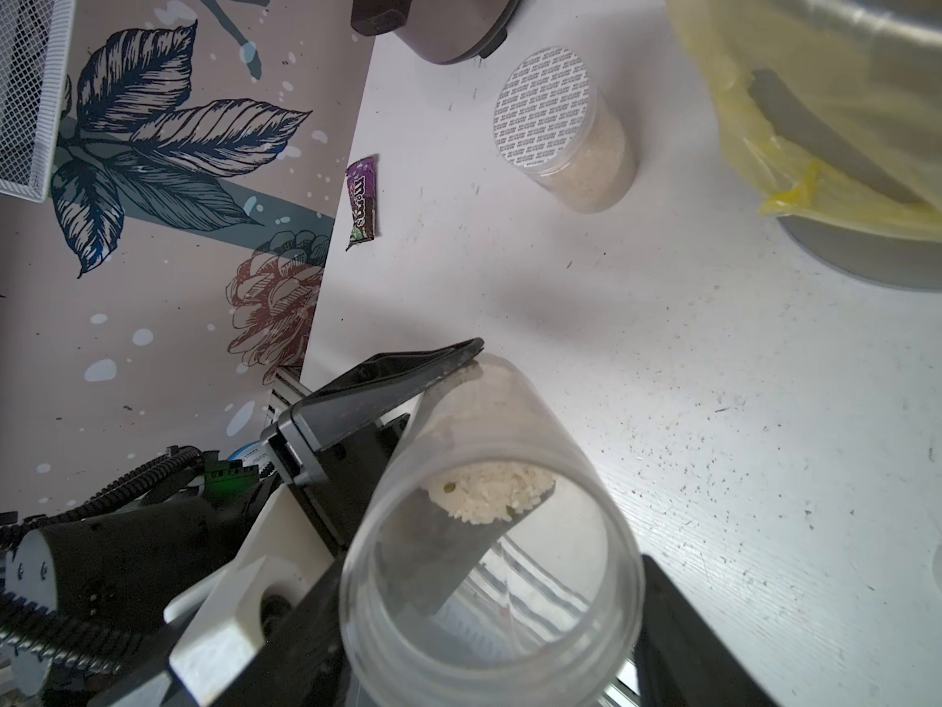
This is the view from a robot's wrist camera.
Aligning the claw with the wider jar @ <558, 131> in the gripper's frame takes 4.4 cm to the right and 9.1 cm up.
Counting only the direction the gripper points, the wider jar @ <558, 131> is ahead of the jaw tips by 26.4 cm.
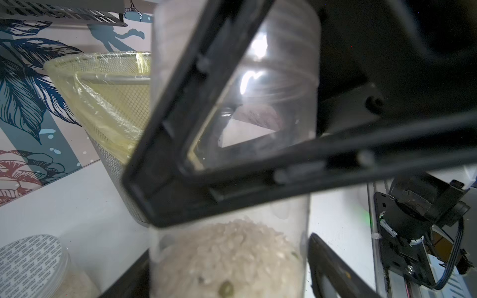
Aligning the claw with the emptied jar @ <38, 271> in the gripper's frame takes 20.0 cm to the left and 9.5 cm down.
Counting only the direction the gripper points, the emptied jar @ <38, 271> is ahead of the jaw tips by 3.5 cm.
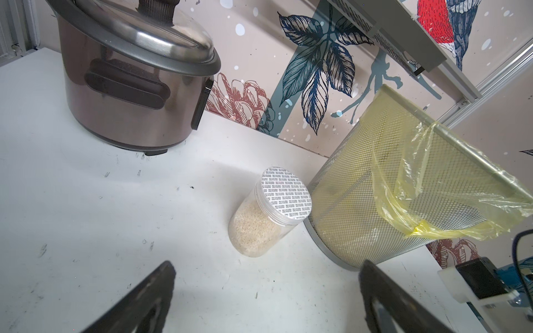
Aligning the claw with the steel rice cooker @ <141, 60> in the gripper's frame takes 13.9 cm to the left and 8.9 cm up.
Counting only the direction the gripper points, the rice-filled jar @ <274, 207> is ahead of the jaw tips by 12.0 cm.
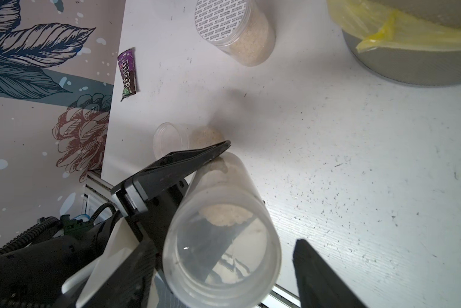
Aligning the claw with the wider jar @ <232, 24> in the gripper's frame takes 0.9 cm to the right and 8.9 cm up.
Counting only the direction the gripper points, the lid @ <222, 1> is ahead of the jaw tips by 25.1 cm.
